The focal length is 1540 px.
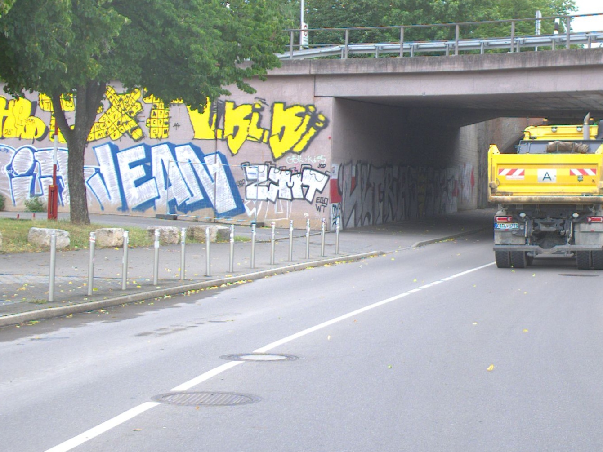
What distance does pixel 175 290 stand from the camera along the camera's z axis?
2455 centimetres

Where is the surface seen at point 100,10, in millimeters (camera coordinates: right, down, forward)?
(-4099, -4383, 31644)

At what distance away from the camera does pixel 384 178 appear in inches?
2233

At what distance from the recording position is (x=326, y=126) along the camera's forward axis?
167 ft

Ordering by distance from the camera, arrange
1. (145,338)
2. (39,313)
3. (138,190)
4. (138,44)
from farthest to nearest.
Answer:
(138,190)
(138,44)
(39,313)
(145,338)

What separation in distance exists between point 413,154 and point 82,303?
42.2 metres

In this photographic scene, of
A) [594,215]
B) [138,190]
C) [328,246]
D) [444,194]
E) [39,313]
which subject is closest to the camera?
[39,313]

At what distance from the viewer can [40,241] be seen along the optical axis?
3386cm

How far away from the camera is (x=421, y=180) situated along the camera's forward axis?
6398 centimetres

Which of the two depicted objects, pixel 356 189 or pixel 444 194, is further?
pixel 444 194

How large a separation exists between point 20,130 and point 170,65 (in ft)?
58.8

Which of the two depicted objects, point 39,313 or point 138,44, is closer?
point 39,313

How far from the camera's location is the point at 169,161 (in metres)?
53.5

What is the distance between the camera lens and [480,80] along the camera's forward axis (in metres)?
47.5

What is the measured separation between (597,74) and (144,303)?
24937mm

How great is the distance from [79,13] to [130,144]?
24.8 m

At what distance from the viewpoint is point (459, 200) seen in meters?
73.5

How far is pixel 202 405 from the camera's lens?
11.6 metres

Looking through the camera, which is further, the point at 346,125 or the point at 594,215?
the point at 346,125

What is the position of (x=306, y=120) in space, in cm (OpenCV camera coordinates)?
(18, -348, 5125)

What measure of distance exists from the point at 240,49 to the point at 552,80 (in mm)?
11797

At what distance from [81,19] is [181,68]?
9.65 metres

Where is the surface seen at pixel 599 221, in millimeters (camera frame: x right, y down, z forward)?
(6386, -101, 32869)
